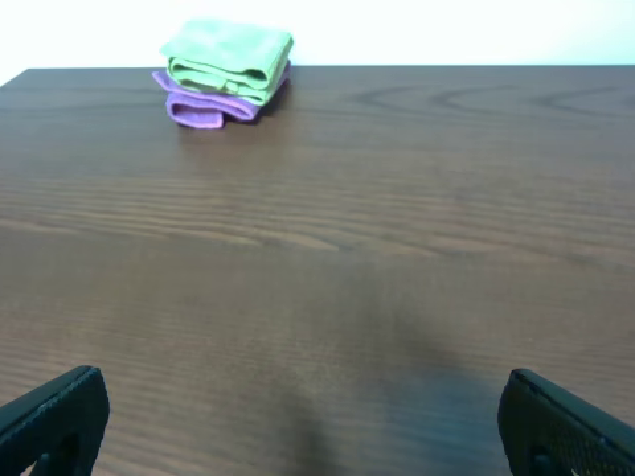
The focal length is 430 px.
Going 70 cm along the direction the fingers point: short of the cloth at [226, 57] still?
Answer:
No
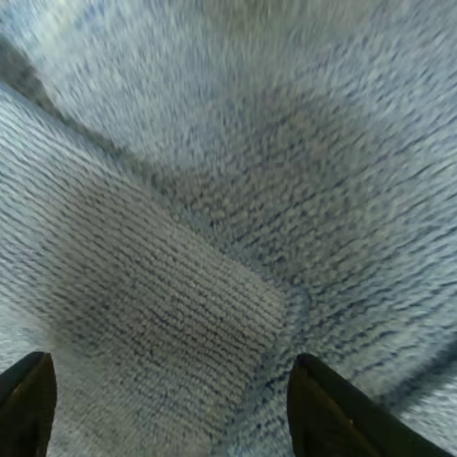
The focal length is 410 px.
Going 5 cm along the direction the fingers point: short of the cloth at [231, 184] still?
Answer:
No
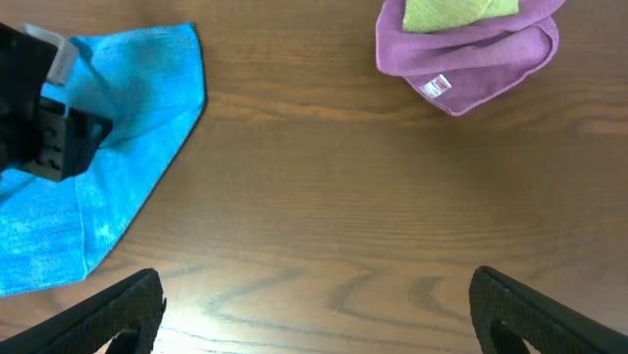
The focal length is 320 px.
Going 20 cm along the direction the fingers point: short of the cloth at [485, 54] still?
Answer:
Yes
